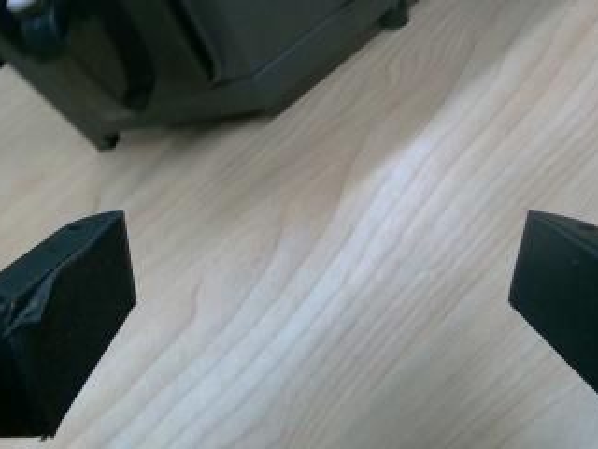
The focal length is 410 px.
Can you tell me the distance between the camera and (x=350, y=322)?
0.174 metres

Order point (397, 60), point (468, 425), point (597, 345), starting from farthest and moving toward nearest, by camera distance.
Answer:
point (397, 60)
point (468, 425)
point (597, 345)

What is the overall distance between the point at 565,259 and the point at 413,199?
11.5cm

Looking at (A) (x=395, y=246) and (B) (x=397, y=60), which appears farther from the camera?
(B) (x=397, y=60)

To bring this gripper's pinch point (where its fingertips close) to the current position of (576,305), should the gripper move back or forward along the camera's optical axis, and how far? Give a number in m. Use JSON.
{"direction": "back", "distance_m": 0.030}

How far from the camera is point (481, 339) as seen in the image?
0.157 m

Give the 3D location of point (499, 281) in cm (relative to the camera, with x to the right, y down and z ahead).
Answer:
(8.1, 2.3, 16.6)

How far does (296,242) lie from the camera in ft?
0.659

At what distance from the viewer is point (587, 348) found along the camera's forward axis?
80mm

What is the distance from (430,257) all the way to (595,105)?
0.110 metres

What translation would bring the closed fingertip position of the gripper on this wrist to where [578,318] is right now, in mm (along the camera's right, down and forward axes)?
(49, 17, -30)

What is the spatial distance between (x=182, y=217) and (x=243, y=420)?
0.113 metres

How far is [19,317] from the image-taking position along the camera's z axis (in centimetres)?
6.0

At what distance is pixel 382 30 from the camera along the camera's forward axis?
0.264m

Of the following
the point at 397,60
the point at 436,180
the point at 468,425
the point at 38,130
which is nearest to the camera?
the point at 468,425

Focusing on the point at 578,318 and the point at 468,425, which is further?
the point at 468,425

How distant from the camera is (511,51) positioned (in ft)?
0.740

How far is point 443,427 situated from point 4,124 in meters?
0.379

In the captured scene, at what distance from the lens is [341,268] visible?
18.8 cm

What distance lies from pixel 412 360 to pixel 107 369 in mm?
141

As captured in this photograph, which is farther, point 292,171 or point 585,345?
point 292,171

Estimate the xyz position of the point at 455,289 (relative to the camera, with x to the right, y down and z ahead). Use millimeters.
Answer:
(65, 27, 170)

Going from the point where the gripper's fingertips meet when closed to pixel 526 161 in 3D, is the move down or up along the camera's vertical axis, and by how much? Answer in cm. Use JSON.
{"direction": "up", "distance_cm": 3.1}

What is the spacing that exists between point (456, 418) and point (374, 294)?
55 mm

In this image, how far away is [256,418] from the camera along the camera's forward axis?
0.164 metres

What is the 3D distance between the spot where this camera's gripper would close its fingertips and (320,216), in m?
0.094

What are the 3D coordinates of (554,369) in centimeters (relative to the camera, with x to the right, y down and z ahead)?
(9.0, 5.1, 14.5)
